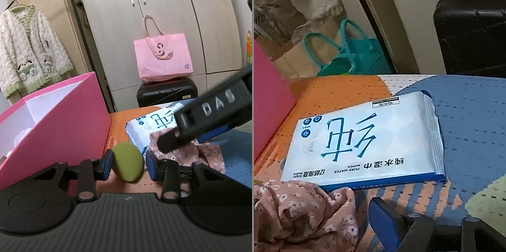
Give me the range from the camera to the point at x=459, y=103. Answer: approximately 0.206 meters
Give me the range from the camera to the patchwork bed cover seen at x=495, y=119. Answer: approximately 0.184 meters
Give me the range from the camera to the pink floral cloth seen at x=305, y=225. Answer: approximately 0.132 meters
Give me the range from the camera to the point at x=404, y=70. Answer: approximately 1.140 meters
